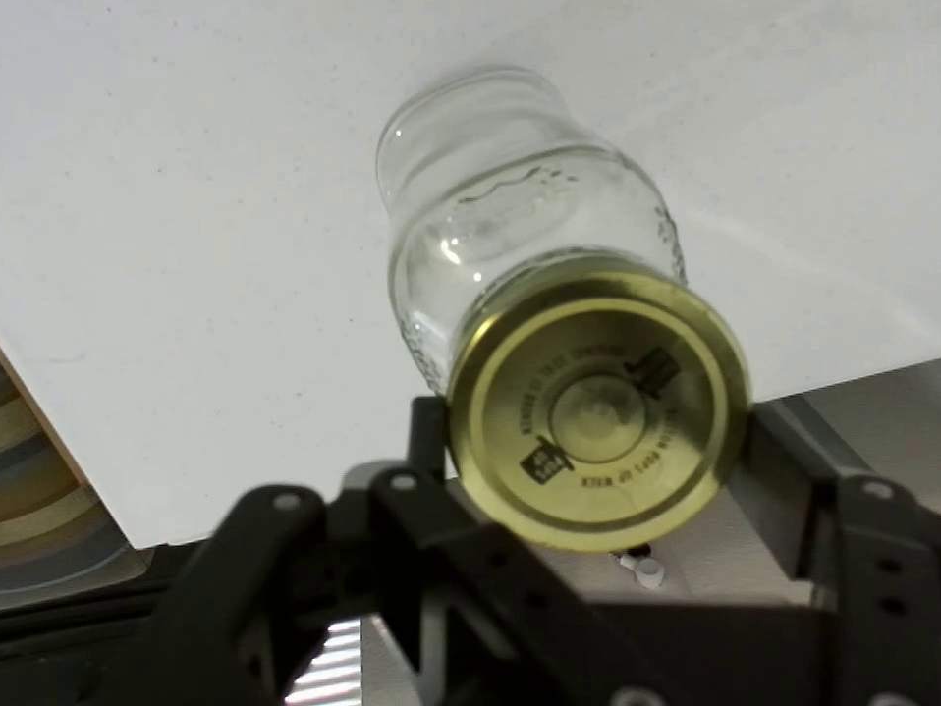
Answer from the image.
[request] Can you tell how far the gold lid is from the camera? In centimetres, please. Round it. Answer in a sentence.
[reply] From the lens, the gold lid is about 15 cm away.
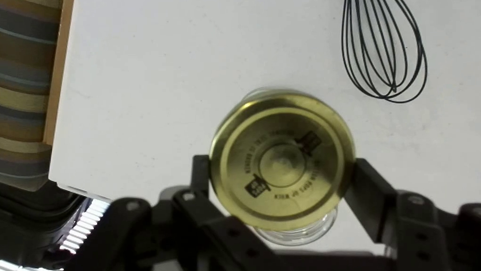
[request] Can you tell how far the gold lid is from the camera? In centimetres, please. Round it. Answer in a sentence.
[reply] From the lens, the gold lid is about 15 cm away.
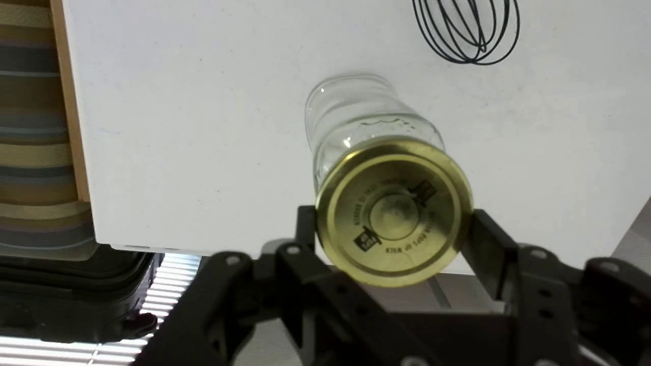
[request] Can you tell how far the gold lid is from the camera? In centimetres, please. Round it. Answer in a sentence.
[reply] From the lens, the gold lid is about 16 cm away.
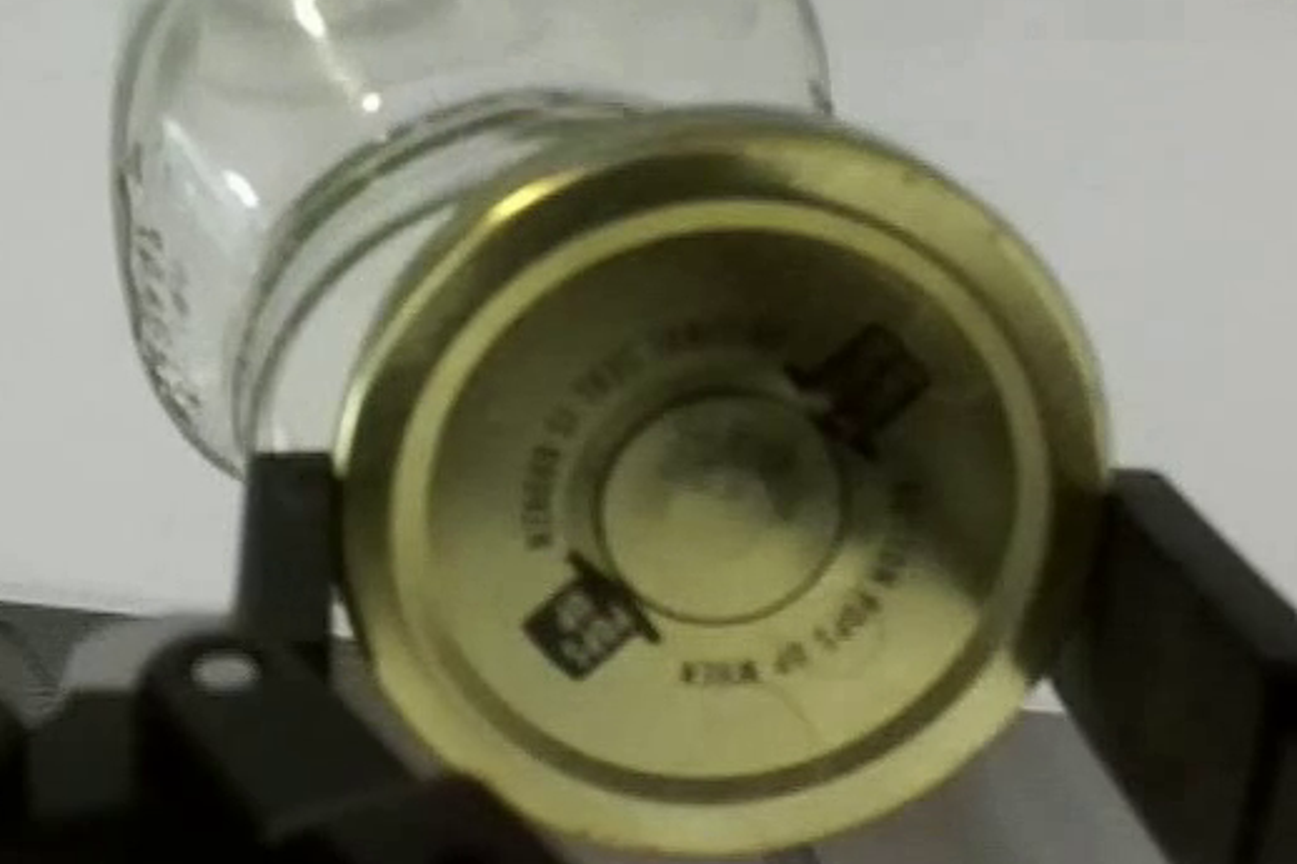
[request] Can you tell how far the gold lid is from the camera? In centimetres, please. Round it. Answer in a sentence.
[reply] From the lens, the gold lid is about 16 cm away.
